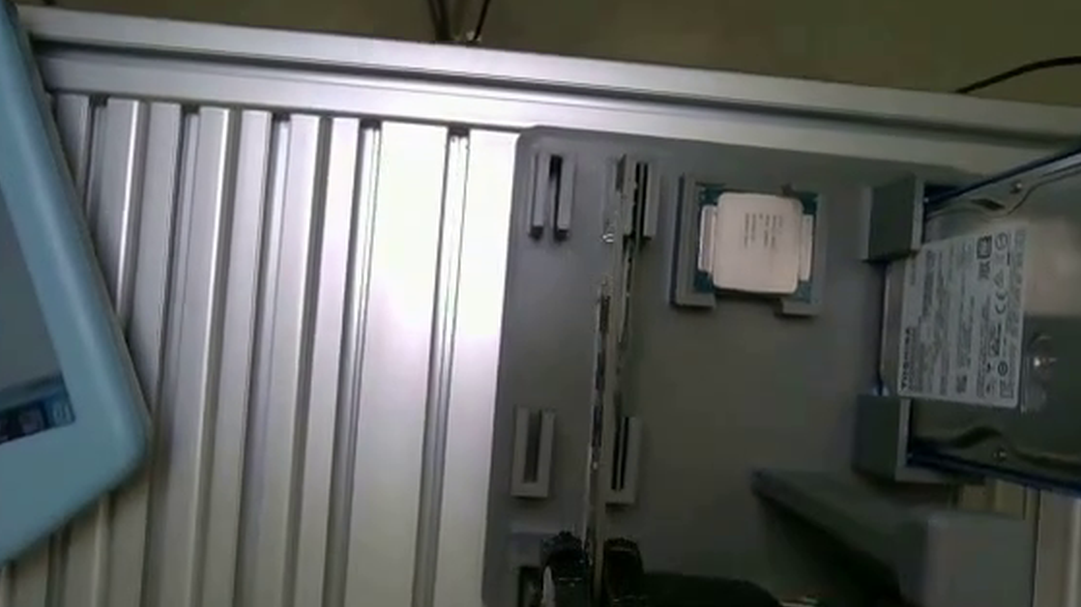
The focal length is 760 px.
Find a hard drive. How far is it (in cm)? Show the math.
Position in the image: (1004, 337)
Edge pixels: (1013, 173), (1013, 476)
Size in the image = 476 - 173 = 303 px
True size ≈ 10.3 cm
Distance = focal length * true size / size in the image = 760 * 10.3 / 303 = 25.8 cm
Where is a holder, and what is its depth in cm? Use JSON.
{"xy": [722, 414], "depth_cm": 33.4}
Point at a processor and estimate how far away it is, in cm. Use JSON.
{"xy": [759, 242], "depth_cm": 32.3}
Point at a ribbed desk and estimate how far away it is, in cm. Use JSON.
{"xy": [296, 356], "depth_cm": 33.3}
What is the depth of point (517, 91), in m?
0.35
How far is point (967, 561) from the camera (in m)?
0.20
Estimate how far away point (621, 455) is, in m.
0.31
